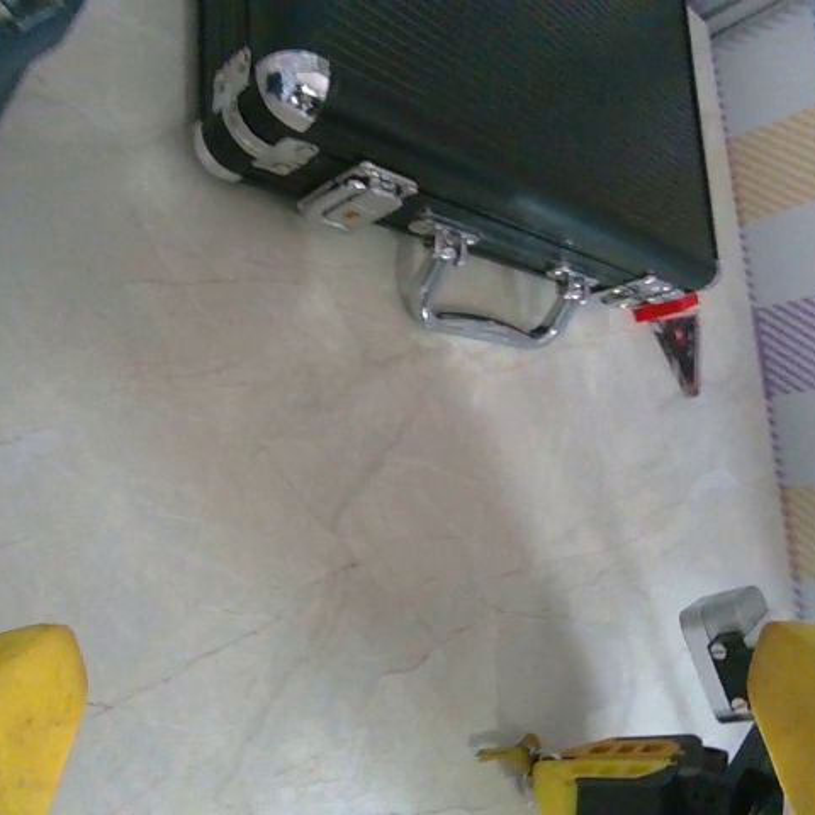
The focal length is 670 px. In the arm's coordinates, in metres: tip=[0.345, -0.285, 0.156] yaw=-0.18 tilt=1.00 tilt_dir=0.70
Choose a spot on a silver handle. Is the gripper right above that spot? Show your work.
Silver handle: at (450, 245)
Going straight down, the gripper lands at: (72, 622)
Gap right in the picture ≈ 0.117 m
Gap up in the picture ≈ 0.144 m
Picture right, in the arm's axes = (cos(yaw), sin(yaw)) = (cos(-0.18), sin(-0.18)) = (0.984, -0.179)
Picture up, in the arm's axes = (-sin(yaw), cos(yaw)) = (0.179, 0.984)
Move = gap right * picture right + gap up * picture up = 0.117 * (0.984, -0.179) + 0.144 * (0.179, 0.984) = (0.141, 0.121) m
Target = tip + move = (0.345, -0.285) + (0.141, 0.121) = (0.486, -0.164) m
Distance to move = sqrt(0.141^2 + 0.121^2) = 0.186 m
Lined up (within 0.02 m)? 0.186 >= 0.02, so no
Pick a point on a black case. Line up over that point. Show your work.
Black case: at (539, 118)
Going straight down, the gripper lands at: (72, 622)
Gap right in the picture ≈ 0.130 m
Gap up in the picture ≈ 0.191 m
Picture right, in the arm's axes = (cos(yaw), sin(yaw)) = (cos(-0.18), sin(-0.18)) = (0.984, -0.179)
Picture up, in the arm's axes = (-sin(yaw), cos(yaw)) = (0.179, 0.984)
Move = gap right * picture right + gap up * picture up = 0.130 * (0.984, -0.179) + 0.191 * (0.179, 0.984) = (0.162, 0.165) m
Target = tip + move = (0.345, -0.285) + (0.162, 0.165) = (0.507, -0.120) m
Distance to move = sqrt(0.162^2 + 0.165^2) = 0.231 m
Already lined up (within 0.02 m)? 0.231 >= 0.02, so no
